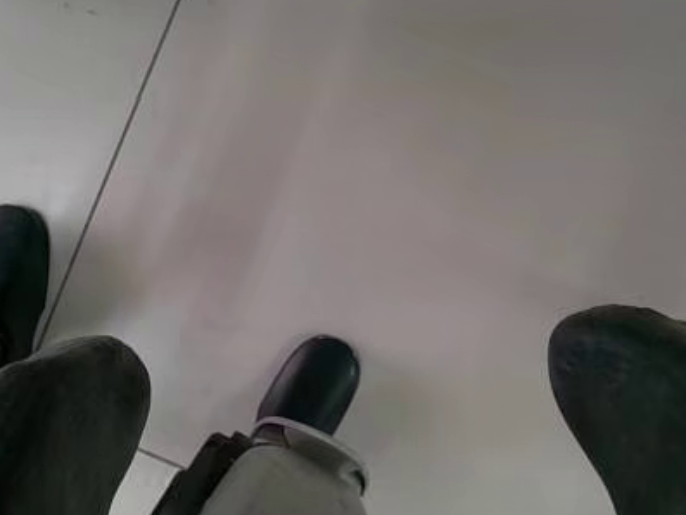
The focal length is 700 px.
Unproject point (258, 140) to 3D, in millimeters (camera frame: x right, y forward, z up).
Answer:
(-76, 624, 104)

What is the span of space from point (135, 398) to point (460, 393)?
0.55 m

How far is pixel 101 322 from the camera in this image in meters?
0.62

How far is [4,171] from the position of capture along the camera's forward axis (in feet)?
2.03

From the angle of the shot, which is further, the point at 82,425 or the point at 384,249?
the point at 384,249

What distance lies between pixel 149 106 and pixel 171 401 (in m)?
0.27

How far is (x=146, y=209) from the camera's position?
621mm

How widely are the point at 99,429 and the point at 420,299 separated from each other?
0.55 meters

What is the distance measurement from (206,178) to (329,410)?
0.23 meters

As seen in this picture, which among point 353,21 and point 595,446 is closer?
point 595,446

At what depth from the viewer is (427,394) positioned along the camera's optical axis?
0.62 metres

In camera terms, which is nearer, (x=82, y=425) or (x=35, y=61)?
(x=82, y=425)

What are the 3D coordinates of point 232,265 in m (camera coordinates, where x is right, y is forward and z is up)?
(-0.100, 0.622, -0.006)

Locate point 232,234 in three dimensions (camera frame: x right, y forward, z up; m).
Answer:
(-0.100, 0.622, 0.021)

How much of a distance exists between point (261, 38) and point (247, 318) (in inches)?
9.83

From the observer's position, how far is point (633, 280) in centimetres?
63.4

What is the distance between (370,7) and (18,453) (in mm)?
614

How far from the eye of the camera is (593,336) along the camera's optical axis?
0.09 m

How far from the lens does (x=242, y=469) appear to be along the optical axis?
300mm

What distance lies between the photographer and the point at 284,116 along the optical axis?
0.62 metres

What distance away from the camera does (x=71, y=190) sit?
61.9 cm
